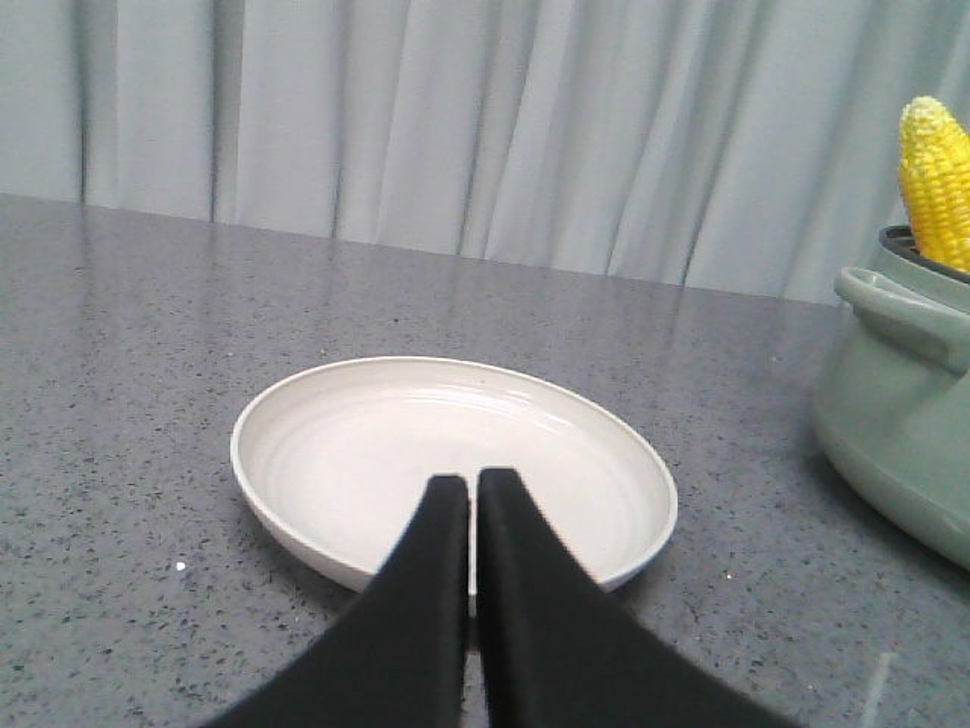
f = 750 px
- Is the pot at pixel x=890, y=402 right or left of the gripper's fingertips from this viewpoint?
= right
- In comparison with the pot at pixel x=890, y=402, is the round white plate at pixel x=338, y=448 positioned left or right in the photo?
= left
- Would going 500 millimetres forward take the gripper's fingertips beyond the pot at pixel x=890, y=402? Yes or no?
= yes
